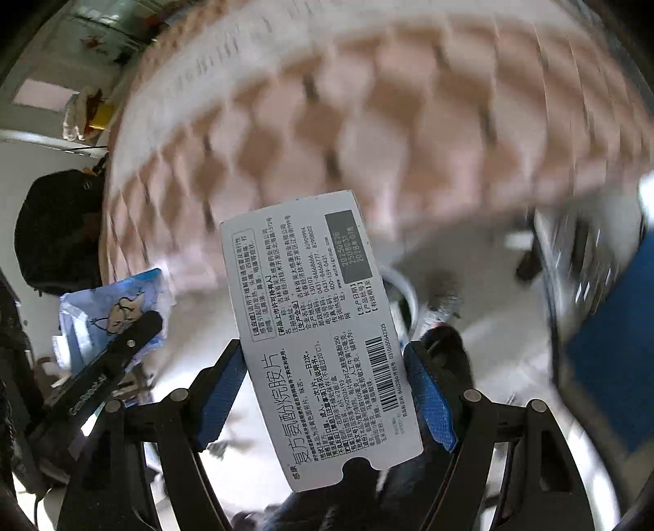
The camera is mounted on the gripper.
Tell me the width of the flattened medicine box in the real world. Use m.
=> Approx. 0.067 m.
